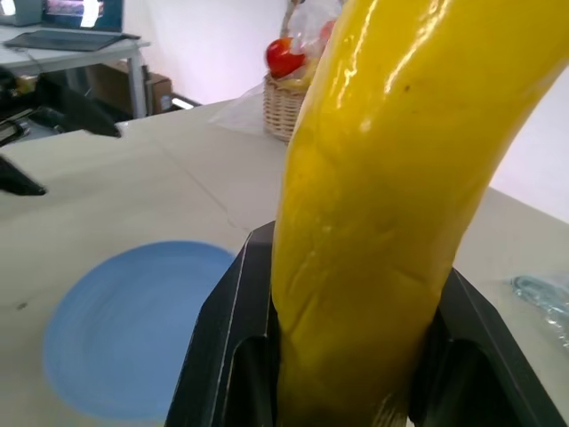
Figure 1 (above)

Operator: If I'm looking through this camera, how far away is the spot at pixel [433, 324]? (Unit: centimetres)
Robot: Roughly 6.1 cm.
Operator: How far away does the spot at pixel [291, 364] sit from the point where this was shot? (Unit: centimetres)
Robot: Roughly 5.8 cm.
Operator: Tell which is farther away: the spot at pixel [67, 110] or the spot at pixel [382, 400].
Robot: The spot at pixel [67, 110], it's more distant.
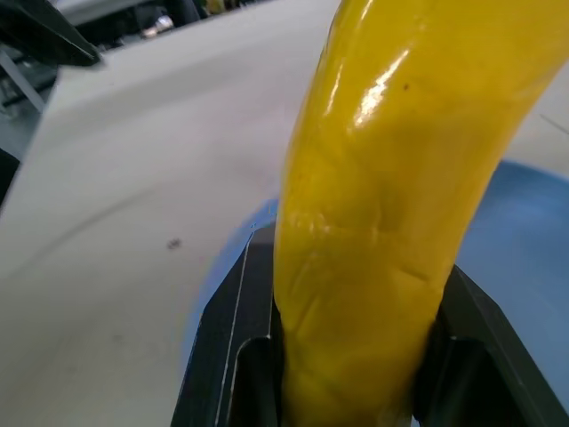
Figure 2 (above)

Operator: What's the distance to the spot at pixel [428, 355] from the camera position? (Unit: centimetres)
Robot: That's 6.0 cm.
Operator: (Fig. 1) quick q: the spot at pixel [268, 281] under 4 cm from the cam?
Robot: No
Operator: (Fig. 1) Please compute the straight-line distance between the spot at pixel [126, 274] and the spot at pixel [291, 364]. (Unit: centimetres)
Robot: roughly 35.3 cm
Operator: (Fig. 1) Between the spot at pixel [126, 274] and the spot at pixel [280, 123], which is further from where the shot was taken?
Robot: The spot at pixel [280, 123] is the more distant one.
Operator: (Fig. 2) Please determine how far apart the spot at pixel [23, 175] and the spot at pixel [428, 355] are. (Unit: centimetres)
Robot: Estimated: 39.0 cm.
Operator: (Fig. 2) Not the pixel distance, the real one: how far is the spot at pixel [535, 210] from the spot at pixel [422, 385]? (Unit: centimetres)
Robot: Somewhere around 14.0 cm.
